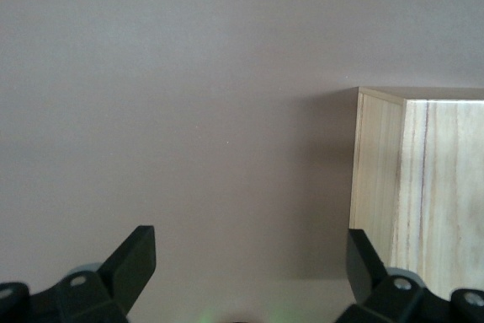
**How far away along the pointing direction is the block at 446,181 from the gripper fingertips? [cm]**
27.0cm

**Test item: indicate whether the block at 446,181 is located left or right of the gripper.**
right

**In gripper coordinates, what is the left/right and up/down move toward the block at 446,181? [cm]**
24.4cm right and 3.9cm down

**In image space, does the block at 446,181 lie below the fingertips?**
no

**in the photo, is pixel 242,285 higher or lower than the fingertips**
lower

